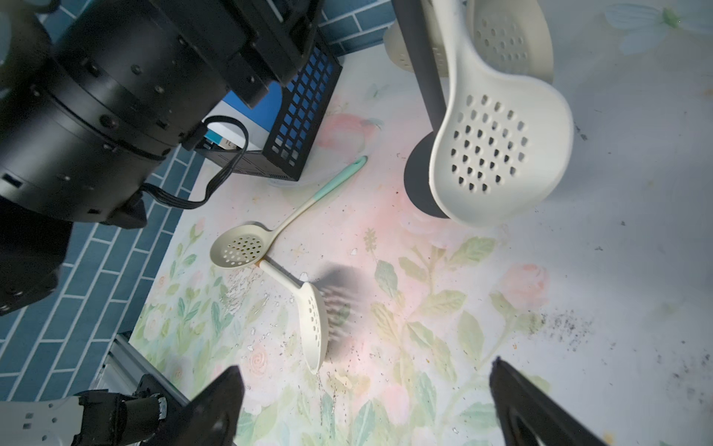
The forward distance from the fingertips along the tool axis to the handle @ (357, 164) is 373 mm.
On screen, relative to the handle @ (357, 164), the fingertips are lower.
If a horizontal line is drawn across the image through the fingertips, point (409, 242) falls above it.
